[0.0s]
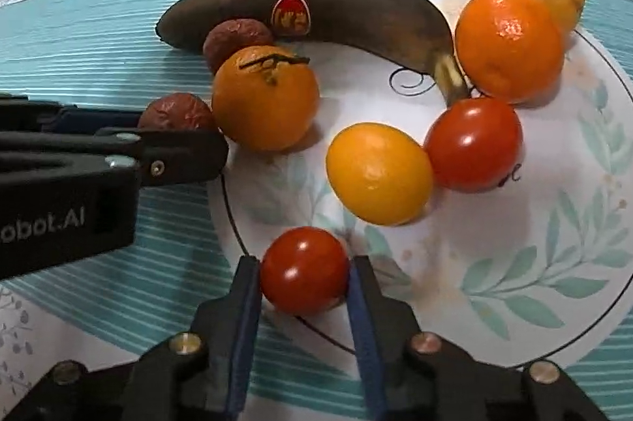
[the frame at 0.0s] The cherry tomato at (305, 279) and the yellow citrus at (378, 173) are 38mm apart.
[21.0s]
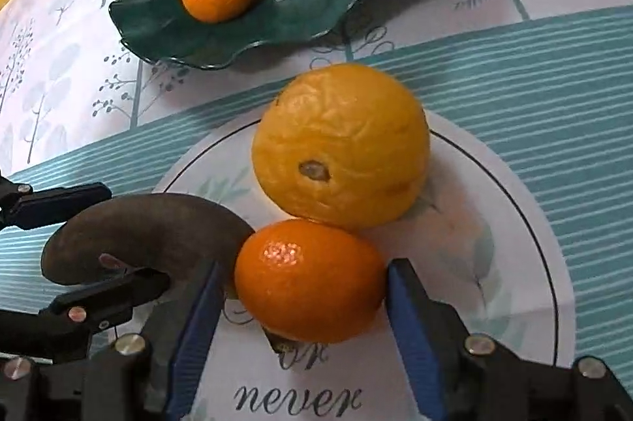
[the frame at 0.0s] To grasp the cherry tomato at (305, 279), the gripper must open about 26mm.
